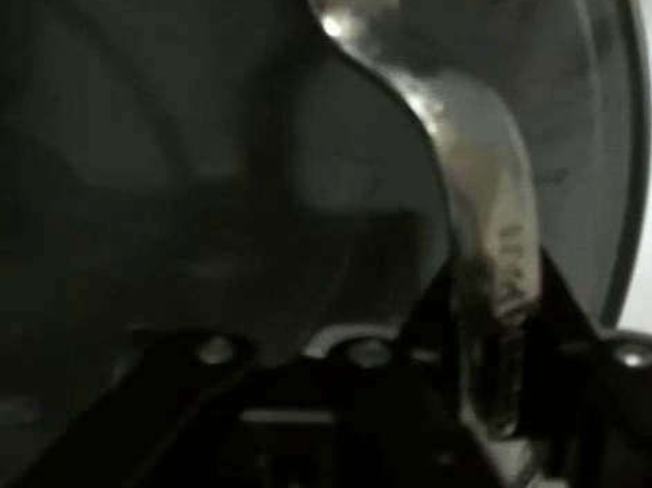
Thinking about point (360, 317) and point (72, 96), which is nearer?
point (72, 96)

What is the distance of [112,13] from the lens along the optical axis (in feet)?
0.50

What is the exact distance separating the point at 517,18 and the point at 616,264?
54 millimetres

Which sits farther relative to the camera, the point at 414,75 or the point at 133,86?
the point at 133,86

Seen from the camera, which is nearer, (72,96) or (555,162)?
(72,96)

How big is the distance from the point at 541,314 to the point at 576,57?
2.38 inches

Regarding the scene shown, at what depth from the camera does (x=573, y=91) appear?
7.29 inches

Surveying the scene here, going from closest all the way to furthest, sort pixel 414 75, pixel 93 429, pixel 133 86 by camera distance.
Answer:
pixel 93 429, pixel 414 75, pixel 133 86

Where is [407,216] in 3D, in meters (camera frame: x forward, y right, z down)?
(0.178, 0.014, -0.005)

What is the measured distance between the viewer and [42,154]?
0.514ft

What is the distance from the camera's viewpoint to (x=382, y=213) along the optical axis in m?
0.18

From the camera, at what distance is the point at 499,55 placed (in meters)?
0.18

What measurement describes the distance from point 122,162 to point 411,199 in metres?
0.05

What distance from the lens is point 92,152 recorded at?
160 mm

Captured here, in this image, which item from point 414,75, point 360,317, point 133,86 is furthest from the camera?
point 360,317

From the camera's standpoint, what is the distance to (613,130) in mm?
190

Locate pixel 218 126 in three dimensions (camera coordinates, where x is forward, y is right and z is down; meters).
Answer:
(0.167, -0.018, -0.020)

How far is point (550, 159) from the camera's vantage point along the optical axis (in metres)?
0.19

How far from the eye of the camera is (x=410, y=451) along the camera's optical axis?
103 mm

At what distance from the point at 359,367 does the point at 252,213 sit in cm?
5.7

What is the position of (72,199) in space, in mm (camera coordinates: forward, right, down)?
(161, -41, -7)

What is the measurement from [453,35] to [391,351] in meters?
0.07
